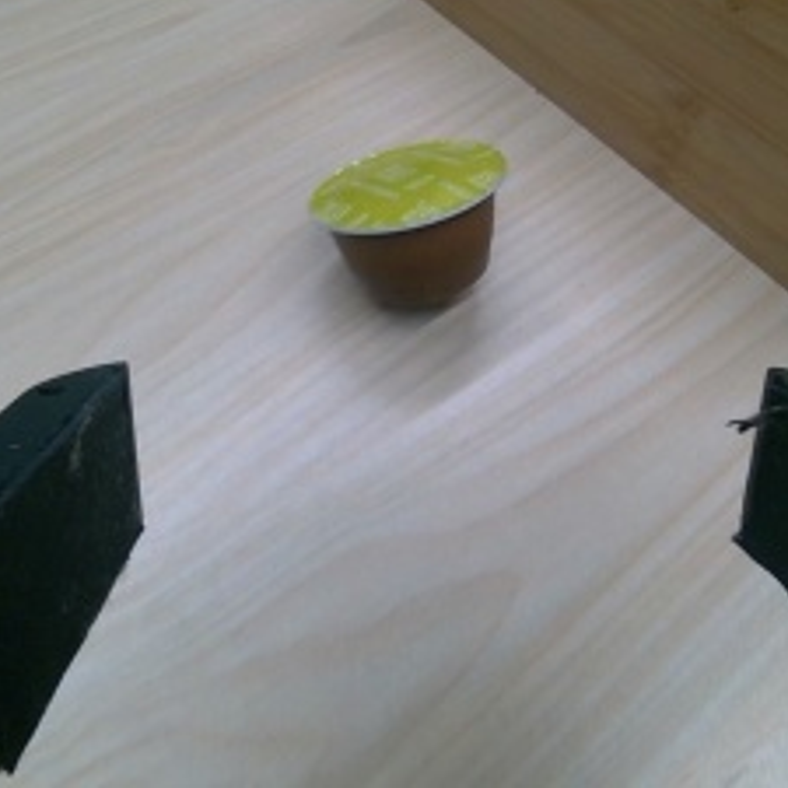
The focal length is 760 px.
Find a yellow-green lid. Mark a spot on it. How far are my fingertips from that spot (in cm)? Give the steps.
Where the fingertips would meet: at (439, 418), depth: about 11.4 cm
Yellow-green lid: at (415, 183), depth: about 20.1 cm
Forward = object depth - fingertip depth = 20.1 - 11.4 = 8.7 cm
Right of the fingertips: about 0.1 cm
Down from the fingertips: about -5.6 cm
Straight-line distance = sqrt(forward^2 + right^2 + down^2) = sqrt(8.7^2 + 0.1^2 + (-5.6)^2) = 10.3 cm
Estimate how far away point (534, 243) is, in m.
0.232
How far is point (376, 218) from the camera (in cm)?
19.3
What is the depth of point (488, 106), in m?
0.266
